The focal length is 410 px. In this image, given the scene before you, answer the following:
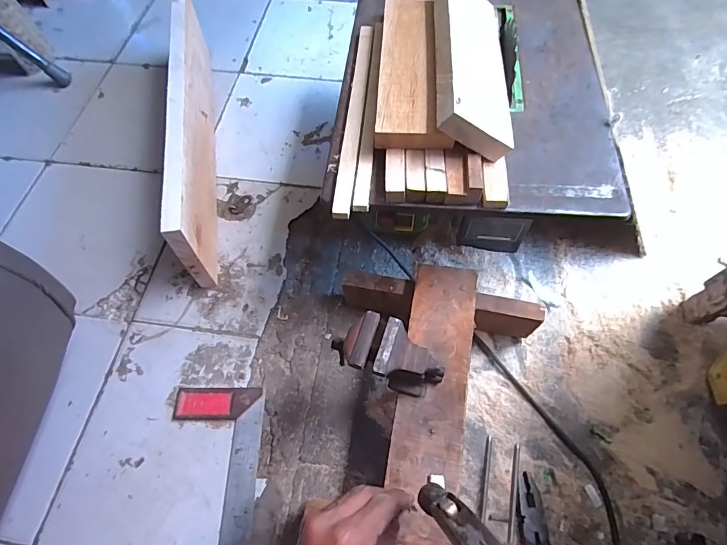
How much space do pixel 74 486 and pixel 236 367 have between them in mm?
245

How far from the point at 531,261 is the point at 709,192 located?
1.173 feet

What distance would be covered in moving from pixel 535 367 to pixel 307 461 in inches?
13.76

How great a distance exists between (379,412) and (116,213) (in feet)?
1.932

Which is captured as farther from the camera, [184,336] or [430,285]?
[184,336]

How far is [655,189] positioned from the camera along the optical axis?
0.733m

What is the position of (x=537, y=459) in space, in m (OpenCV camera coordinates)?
(0.228, 0.246, 0.541)

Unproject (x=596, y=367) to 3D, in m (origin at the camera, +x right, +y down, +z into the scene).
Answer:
(0.332, 0.137, 0.589)

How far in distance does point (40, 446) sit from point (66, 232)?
1.148 ft

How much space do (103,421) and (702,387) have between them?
2.733 ft

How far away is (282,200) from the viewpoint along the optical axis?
74.8cm

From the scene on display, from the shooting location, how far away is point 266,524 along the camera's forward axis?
20.30 inches

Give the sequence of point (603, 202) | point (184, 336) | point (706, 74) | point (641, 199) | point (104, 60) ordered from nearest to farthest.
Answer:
point (603, 202) < point (184, 336) < point (641, 199) < point (706, 74) < point (104, 60)

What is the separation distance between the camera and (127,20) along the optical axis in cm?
101.7

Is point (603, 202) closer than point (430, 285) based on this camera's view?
Yes

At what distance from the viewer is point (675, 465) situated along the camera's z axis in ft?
1.752

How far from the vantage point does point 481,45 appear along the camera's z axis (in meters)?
0.486

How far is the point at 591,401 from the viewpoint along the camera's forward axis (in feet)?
1.876

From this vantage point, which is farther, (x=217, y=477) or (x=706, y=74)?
(x=706, y=74)

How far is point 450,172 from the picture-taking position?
0.446m

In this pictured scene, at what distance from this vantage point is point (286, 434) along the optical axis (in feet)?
1.874

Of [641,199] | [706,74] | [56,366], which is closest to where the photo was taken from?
[56,366]

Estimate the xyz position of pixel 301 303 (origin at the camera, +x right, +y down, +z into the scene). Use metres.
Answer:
(-0.100, 0.049, 0.664)
